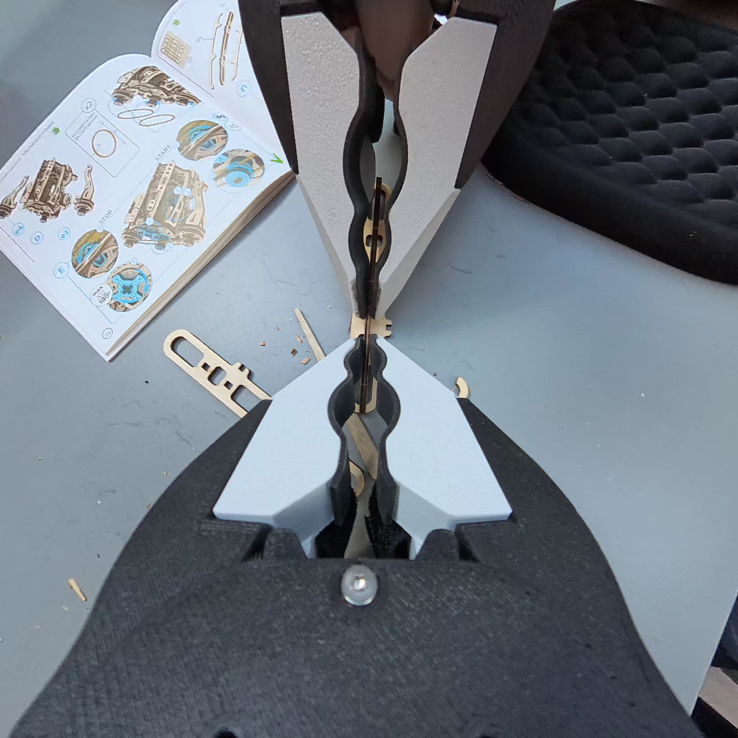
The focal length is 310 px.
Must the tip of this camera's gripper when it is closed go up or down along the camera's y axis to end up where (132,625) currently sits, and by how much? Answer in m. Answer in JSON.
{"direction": "down", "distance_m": 0.055}

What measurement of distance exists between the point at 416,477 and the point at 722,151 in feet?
0.725

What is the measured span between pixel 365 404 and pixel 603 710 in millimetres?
121

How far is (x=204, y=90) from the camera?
7.80 inches

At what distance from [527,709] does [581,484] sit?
0.428 feet

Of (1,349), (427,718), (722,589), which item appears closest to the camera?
(427,718)

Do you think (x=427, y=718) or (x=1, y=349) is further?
(x=1, y=349)

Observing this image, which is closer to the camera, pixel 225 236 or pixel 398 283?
pixel 398 283

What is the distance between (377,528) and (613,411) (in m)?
0.125

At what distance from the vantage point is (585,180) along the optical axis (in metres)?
0.152

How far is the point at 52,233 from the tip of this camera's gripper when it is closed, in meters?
0.200

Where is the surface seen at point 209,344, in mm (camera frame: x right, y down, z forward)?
(-86, -13, 168)

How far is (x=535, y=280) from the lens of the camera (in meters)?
0.163

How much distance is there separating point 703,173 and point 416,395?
18.5cm

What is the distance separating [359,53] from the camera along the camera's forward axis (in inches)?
3.76

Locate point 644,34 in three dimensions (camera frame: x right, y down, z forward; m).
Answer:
(0.147, -0.178, 0.165)

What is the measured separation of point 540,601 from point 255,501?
0.055m

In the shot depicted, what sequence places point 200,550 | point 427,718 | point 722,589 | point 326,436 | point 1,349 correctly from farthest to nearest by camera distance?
point 1,349 → point 722,589 → point 326,436 → point 200,550 → point 427,718

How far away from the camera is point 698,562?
0.133 meters

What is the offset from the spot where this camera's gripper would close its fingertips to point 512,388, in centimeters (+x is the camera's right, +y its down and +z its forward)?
(7.2, 2.4, 0.0)

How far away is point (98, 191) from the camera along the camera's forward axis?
0.183 metres

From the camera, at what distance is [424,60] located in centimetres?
9.4

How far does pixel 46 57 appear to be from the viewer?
21.4 centimetres

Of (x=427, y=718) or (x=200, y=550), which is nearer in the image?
(x=427, y=718)

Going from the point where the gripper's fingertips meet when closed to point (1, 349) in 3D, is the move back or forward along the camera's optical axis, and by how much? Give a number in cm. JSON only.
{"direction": "forward", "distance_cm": 2.1}

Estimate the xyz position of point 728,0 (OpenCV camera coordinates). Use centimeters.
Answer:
(21.6, -22.1, 18.6)

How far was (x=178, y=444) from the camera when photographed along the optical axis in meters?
0.158
